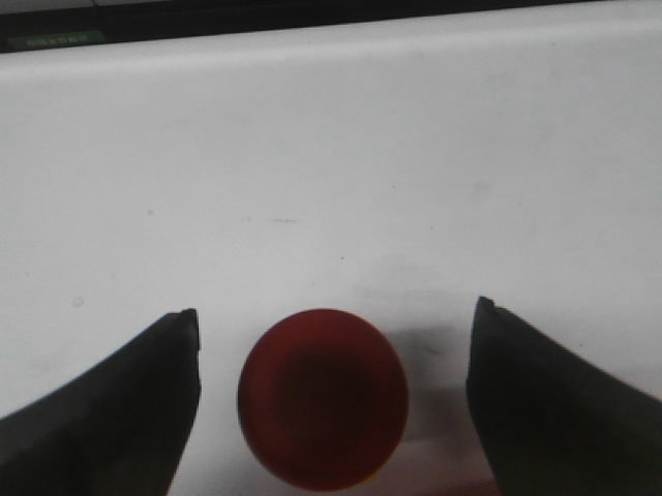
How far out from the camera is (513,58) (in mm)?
230

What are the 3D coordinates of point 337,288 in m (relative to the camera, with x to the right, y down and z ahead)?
(0.002, 0.025, 0.198)

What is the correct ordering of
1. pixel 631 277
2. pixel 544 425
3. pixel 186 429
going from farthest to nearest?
pixel 631 277 > pixel 186 429 > pixel 544 425

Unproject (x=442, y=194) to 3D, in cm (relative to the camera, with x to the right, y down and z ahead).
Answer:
(4.6, -1.3, 21.0)

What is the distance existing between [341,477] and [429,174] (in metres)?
0.134

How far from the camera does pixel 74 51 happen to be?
0.772 ft

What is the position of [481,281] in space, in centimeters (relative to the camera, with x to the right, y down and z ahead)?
(5.8, 2.2, 19.8)

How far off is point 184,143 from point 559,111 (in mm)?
162

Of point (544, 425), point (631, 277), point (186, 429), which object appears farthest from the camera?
point (631, 277)

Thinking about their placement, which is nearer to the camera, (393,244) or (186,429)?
(186,429)

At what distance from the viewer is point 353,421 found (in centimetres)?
11.3

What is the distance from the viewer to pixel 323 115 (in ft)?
0.730

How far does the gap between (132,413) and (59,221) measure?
153 mm

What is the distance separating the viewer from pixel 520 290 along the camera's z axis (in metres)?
0.196

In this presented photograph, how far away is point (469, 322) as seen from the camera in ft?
0.631

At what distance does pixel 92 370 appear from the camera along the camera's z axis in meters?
0.085

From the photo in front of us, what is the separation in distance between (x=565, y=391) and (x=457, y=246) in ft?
0.413

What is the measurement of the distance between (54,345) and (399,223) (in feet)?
0.462

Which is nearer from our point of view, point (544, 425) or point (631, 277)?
point (544, 425)

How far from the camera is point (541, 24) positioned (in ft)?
0.771

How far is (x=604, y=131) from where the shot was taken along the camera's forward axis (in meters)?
0.217

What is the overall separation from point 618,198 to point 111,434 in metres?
0.203

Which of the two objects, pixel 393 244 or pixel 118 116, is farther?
pixel 118 116
